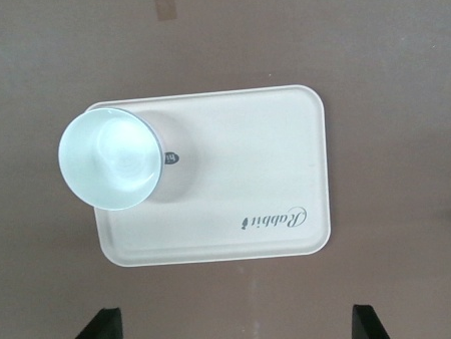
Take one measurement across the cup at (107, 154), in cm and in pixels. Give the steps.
Actual span ~ 12.0 cm
Edges: (73, 120), (148, 196)
Apparent span = sqrt((148 - 73)**2 + (196 - 120)**2) = 107 px
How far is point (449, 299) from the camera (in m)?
0.532
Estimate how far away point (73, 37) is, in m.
0.476
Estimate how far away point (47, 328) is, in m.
0.556
